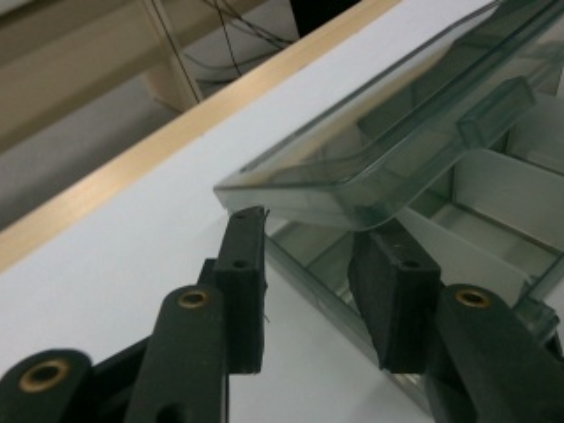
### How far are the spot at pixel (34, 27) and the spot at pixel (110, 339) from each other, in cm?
139.4 cm

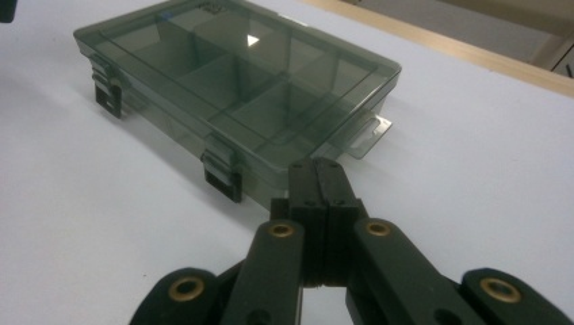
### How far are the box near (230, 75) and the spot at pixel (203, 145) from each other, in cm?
6.7 cm

